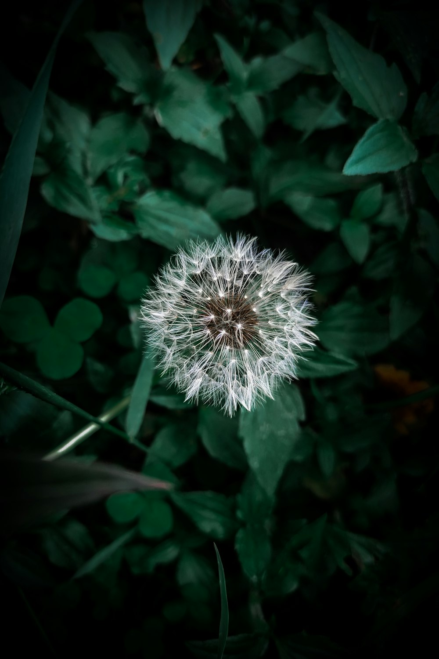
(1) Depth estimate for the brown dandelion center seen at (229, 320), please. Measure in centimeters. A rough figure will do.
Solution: About 13 cm.
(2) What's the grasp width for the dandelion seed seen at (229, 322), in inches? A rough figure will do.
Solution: About 2 in.
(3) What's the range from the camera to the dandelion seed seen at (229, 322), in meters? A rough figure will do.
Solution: About 0.13 m.
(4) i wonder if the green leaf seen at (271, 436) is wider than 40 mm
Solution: No.
